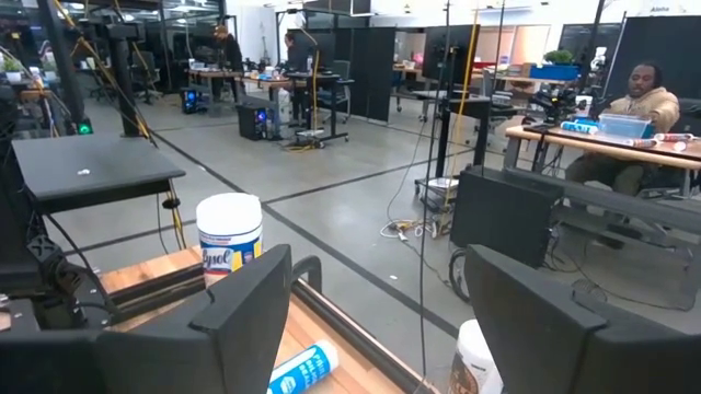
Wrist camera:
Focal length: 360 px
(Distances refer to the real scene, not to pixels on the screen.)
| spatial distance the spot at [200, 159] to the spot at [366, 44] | 3.1 m |
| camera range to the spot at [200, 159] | 4.3 m |
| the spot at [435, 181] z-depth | 3.3 m |
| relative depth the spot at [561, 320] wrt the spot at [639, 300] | -2.0 m |
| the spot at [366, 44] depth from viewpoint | 5.6 m |
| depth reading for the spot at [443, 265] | 2.3 m |
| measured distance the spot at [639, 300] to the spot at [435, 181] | 1.7 m |
